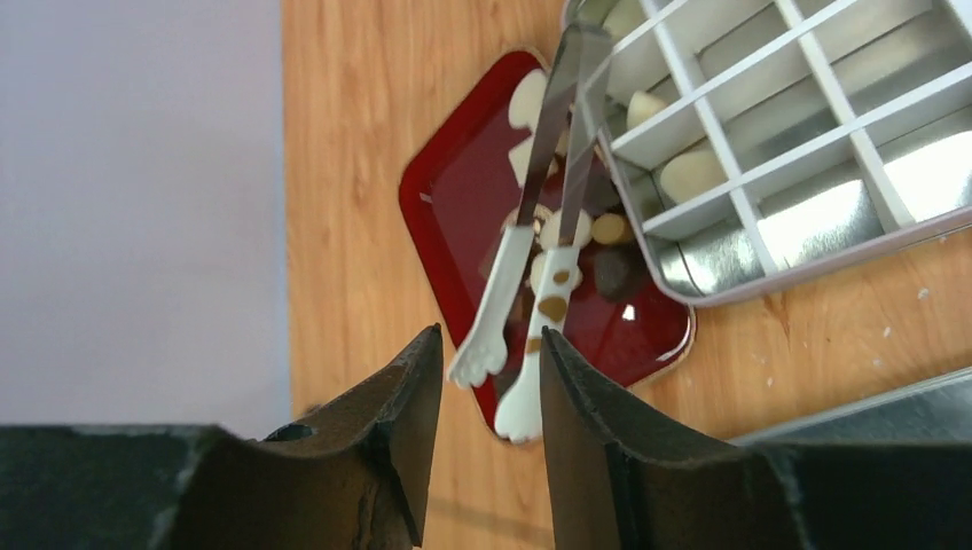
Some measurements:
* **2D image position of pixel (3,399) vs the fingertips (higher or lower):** lower
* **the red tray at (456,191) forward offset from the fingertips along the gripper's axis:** 22 centimetres
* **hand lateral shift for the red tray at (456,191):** 3 centimetres left
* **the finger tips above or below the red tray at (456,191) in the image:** below
